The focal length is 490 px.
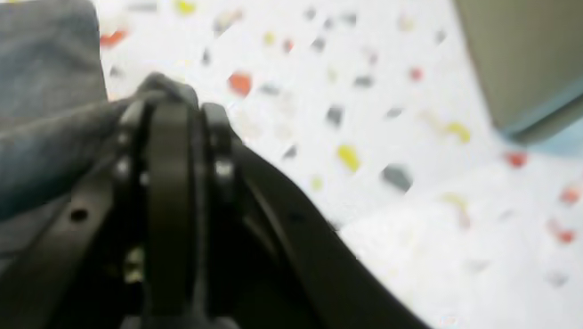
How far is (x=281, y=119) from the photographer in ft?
0.74

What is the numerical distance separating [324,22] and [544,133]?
0.11 meters

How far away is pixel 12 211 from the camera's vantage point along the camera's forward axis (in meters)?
0.15

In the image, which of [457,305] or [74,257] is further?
[457,305]

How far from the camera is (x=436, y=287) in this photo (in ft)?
0.70

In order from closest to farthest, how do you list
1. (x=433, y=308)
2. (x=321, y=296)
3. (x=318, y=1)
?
(x=321, y=296), (x=433, y=308), (x=318, y=1)

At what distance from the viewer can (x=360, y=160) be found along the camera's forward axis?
0.23 m

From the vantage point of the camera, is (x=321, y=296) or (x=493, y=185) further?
(x=493, y=185)

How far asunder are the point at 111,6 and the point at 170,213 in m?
0.17

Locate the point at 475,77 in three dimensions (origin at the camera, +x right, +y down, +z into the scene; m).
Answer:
(0.086, -0.042, 0.262)

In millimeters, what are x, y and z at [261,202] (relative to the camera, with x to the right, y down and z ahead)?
(-6, 7, 89)

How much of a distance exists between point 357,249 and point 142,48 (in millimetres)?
131

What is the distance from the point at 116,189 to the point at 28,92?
11.6 centimetres

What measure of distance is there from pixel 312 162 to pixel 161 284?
13.8 cm

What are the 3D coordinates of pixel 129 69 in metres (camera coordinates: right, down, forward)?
(-0.074, -0.043, 0.213)

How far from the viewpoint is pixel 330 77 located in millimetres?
241

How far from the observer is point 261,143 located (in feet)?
0.72

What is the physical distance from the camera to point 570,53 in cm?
22.0

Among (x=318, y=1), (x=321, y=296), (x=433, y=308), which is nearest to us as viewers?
(x=321, y=296)

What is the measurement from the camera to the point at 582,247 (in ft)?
0.79

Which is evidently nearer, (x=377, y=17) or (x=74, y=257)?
(x=74, y=257)

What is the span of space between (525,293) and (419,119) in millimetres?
85

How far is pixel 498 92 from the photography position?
25.3cm
